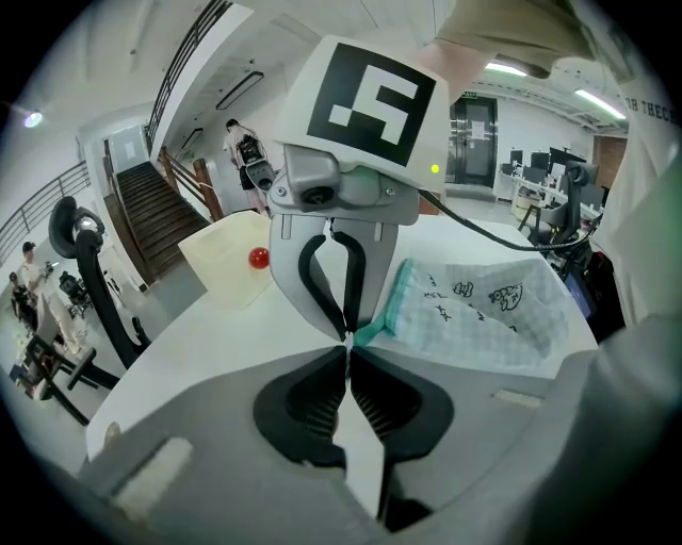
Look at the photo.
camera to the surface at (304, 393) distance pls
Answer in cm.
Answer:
4.7 cm
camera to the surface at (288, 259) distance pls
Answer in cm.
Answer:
11.7 cm
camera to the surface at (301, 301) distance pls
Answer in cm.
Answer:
12.4 cm
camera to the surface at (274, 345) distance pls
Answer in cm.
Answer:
15.7 cm
